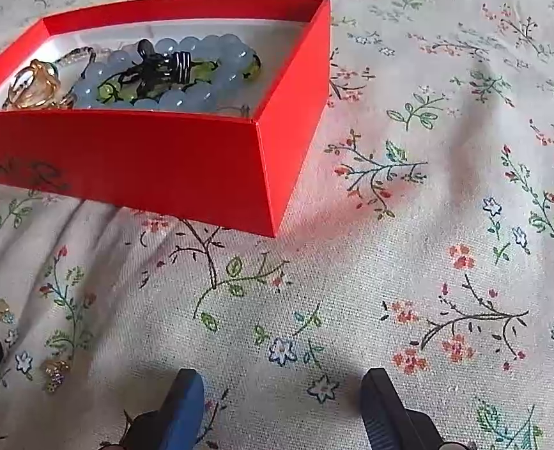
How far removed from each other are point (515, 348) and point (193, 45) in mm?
181

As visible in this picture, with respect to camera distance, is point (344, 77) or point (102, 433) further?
point (344, 77)

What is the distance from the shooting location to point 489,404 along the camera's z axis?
10.8 centimetres

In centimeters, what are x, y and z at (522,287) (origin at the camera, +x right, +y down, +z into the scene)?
(9.8, 2.2, 13.3)

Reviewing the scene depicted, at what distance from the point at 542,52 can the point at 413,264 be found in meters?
0.30

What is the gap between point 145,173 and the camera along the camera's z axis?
5.48 inches

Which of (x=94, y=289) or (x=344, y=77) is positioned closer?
(x=94, y=289)

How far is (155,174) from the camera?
13.8 cm

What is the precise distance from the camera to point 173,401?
0.09 metres

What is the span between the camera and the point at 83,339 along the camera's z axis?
0.13 m

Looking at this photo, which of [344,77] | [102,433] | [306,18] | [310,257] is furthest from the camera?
[344,77]

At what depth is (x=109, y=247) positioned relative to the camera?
15.4 centimetres

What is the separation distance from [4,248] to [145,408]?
11.6 cm

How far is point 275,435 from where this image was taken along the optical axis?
0.350 feet

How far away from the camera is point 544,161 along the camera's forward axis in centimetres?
17.3

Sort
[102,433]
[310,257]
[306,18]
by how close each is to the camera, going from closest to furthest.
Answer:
[102,433], [310,257], [306,18]

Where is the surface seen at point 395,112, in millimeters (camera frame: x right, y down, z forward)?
(60, -59, 191)

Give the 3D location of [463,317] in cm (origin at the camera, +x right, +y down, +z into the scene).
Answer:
(6.8, 3.2, 12.8)

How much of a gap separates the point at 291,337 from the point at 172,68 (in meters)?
0.11

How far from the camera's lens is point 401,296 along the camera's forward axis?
132 mm

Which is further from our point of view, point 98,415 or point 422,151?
point 422,151

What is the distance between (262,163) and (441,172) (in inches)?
3.63

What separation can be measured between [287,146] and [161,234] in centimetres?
6.0
